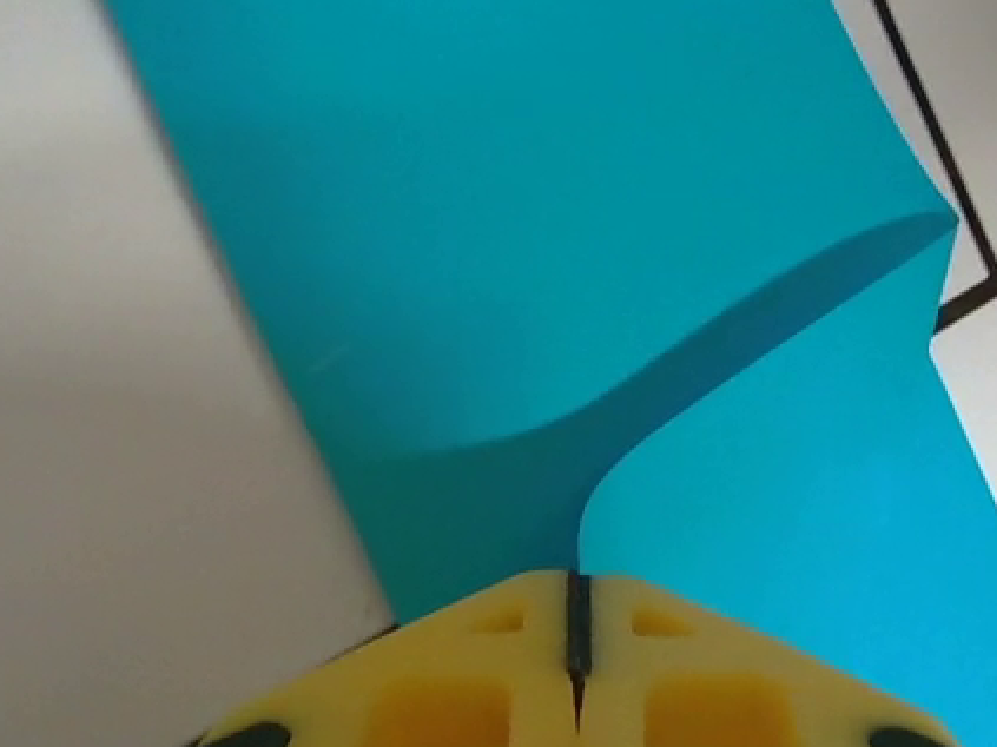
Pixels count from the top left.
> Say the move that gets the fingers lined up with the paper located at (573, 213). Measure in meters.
left: 0.001, up: 0.023
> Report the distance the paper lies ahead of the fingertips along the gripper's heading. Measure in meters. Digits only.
0.053
